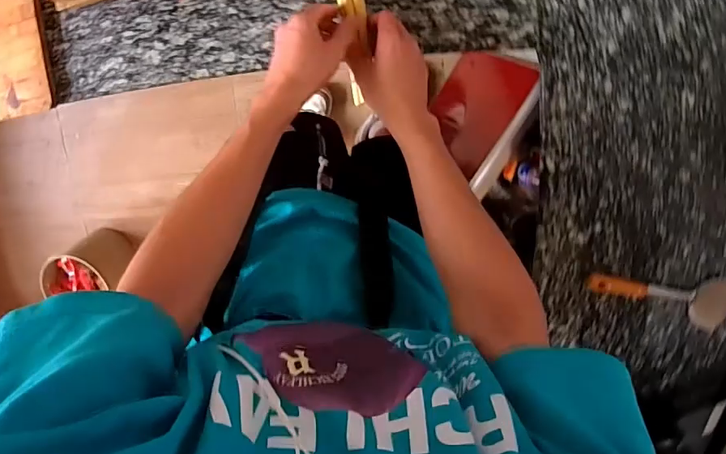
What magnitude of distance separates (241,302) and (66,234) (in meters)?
1.337

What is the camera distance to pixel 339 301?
17.68 inches

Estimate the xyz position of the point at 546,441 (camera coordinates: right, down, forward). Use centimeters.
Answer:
(11.9, 13.4, 27.7)

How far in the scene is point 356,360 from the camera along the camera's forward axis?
0.333 meters

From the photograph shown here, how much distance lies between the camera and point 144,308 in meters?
0.326

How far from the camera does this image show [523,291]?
0.391 m

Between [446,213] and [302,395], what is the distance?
0.213 meters

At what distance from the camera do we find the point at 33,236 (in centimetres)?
146.7

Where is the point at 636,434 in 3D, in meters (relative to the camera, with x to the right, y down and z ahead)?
(0.194, 0.143, 0.285)

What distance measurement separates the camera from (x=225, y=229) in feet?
1.354

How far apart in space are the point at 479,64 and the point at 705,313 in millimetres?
869

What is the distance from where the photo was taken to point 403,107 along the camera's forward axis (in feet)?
1.603

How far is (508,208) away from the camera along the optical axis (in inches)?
50.67

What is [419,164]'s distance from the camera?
477 mm

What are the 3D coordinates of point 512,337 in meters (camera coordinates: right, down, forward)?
(0.121, 0.088, 0.379)
